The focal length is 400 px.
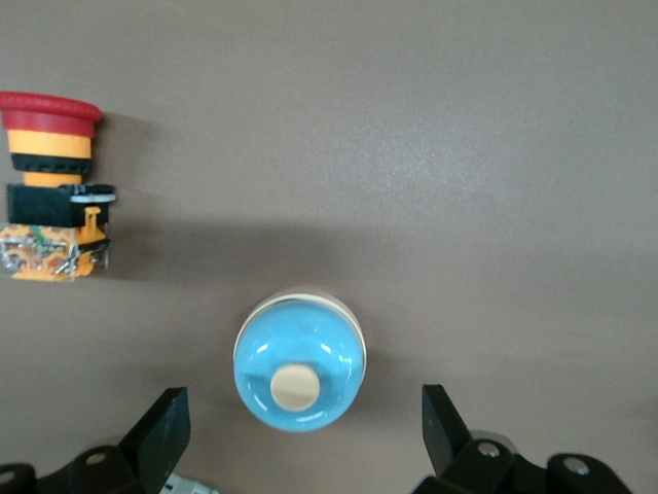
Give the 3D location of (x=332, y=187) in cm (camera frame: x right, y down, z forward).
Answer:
(0.1, -2.9, 19.2)

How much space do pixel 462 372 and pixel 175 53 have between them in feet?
0.687

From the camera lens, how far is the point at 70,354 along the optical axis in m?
0.199

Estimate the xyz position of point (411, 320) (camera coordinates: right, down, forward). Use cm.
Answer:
(4.0, 3.6, 20.0)

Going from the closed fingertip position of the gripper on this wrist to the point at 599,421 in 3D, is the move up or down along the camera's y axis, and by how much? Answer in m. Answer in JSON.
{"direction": "down", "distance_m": 0.031}

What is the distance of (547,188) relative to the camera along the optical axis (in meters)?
0.194

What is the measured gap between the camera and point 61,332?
0.648 feet

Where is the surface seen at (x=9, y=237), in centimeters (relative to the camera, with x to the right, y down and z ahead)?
(-13.5, -0.5, 16.5)

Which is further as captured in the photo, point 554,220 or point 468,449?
point 554,220

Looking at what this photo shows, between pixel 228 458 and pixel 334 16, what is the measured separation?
225 mm

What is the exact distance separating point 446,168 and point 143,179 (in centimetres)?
14.6

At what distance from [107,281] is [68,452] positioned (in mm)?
93

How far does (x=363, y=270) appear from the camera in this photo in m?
0.197

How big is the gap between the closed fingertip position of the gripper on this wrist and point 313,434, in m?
0.056

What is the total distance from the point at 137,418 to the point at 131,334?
0.145 ft

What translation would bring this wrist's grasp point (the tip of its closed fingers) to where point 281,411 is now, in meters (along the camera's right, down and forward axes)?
(-0.010, 0.009, 0.003)

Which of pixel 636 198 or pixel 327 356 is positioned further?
pixel 636 198

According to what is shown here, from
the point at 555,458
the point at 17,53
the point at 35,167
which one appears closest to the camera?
the point at 555,458

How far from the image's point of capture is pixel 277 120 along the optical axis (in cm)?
18.9

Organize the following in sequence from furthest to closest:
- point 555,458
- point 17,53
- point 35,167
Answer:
point 17,53 > point 35,167 > point 555,458

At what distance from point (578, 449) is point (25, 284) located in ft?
0.971

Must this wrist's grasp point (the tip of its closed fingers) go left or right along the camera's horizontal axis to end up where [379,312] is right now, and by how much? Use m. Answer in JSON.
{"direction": "right", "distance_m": 0.035}

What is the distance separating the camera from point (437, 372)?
0.666ft

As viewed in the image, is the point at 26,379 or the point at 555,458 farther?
the point at 26,379

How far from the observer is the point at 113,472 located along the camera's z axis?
0.098 meters

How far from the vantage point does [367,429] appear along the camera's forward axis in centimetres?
20.6

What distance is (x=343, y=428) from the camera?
206 millimetres
